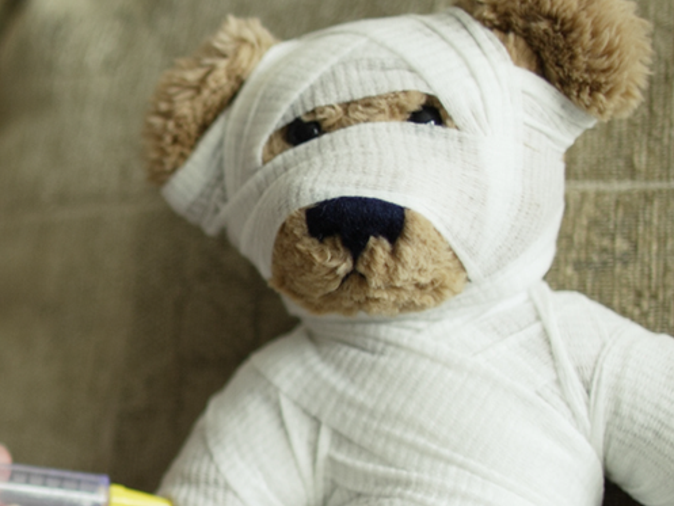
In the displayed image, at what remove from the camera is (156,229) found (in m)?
0.70

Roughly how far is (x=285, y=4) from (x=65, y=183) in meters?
0.15

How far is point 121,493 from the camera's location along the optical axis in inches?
20.8

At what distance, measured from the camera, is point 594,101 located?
531 millimetres

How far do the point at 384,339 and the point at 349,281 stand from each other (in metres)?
0.04

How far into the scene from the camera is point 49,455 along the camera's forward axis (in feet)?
2.25

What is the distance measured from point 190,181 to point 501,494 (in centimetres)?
15

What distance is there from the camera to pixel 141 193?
71cm

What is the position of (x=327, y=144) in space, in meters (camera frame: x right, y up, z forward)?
(0.00, 0.04, 0.49)

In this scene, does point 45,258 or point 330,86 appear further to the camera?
point 45,258

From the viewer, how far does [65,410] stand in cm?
69

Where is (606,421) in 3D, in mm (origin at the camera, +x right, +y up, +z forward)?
(86, -57, 532)

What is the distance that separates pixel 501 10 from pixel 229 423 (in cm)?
18

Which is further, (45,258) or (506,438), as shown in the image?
(45,258)

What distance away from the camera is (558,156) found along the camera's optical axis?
0.54 meters

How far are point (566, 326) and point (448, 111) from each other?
0.09 m

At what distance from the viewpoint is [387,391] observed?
1.71 ft

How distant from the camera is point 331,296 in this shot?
50cm

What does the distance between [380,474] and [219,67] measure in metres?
0.16

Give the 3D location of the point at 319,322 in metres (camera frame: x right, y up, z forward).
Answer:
(-0.01, -0.03, 0.54)
